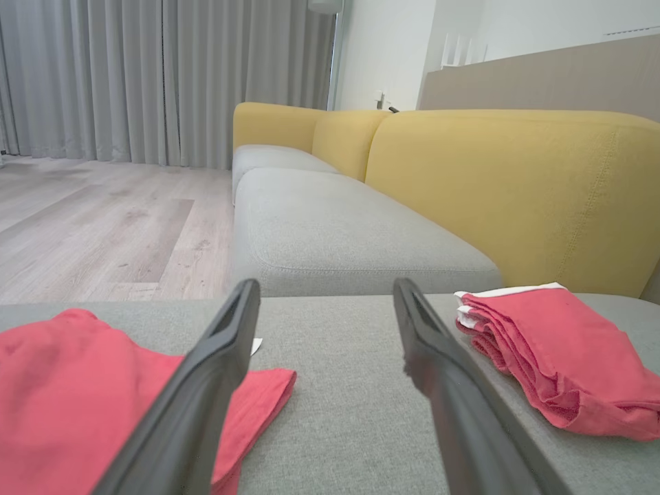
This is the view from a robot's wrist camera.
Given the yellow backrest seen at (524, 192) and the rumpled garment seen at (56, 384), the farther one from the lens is the yellow backrest.
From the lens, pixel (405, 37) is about 76.9 in away.
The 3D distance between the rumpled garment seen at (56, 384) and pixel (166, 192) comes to 92.9 in.
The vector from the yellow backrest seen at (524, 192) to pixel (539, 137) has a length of 4.9 in.
